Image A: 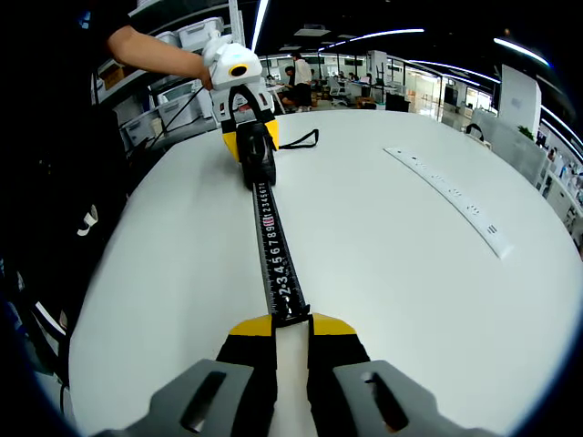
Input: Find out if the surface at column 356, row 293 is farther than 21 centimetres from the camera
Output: No.
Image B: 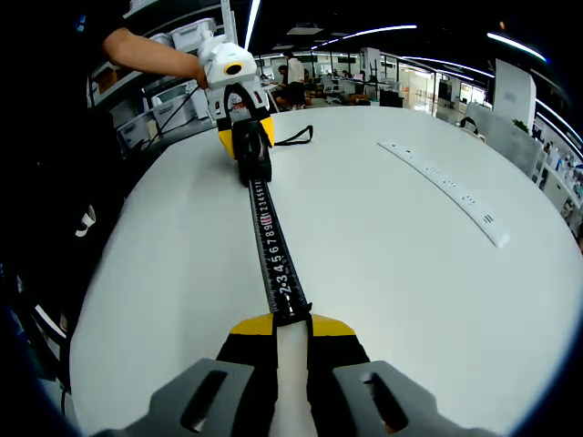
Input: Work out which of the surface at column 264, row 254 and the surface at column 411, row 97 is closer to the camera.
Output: The surface at column 264, row 254.
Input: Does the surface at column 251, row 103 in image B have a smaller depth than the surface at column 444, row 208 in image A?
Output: No.
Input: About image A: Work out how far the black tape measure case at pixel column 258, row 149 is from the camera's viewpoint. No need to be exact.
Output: 23 centimetres.
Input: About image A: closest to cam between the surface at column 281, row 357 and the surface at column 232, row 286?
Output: The surface at column 281, row 357.
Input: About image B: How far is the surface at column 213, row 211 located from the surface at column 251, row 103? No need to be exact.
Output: 18 centimetres.
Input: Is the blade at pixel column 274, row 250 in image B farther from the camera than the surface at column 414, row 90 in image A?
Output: No.
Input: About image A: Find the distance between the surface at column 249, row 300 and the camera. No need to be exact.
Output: 14 centimetres.
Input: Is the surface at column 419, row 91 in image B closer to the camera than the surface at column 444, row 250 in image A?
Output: No.
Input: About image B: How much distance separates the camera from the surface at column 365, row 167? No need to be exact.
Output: 27 centimetres.
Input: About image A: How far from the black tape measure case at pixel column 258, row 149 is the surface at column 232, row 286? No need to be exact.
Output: 17 centimetres.
